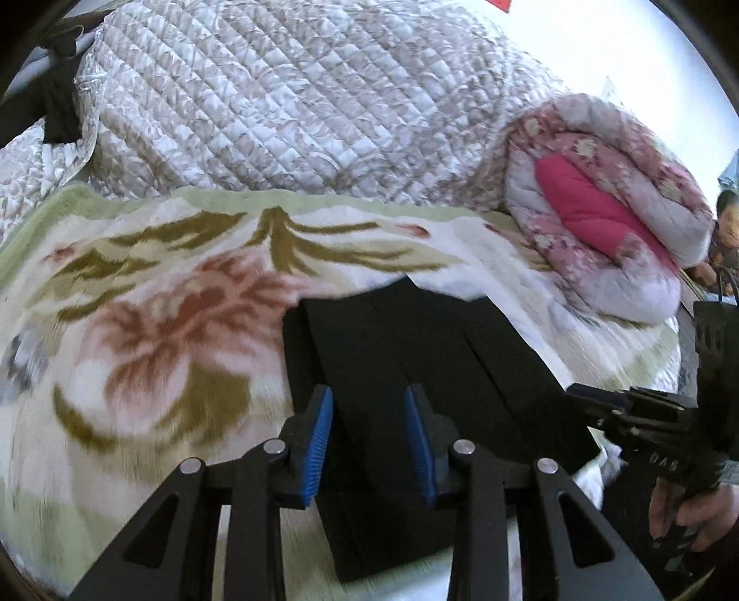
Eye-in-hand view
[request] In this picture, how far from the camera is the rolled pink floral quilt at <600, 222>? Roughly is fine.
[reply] 36 cm
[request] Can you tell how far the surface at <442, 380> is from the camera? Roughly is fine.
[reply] 18 cm
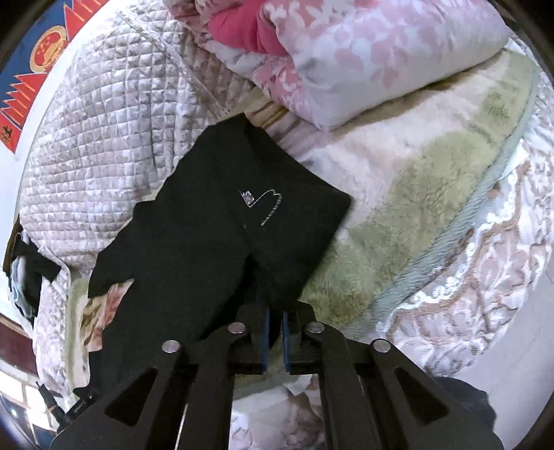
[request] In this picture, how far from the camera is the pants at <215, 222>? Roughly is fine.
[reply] 22 cm
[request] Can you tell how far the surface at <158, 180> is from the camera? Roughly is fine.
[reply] 49 cm
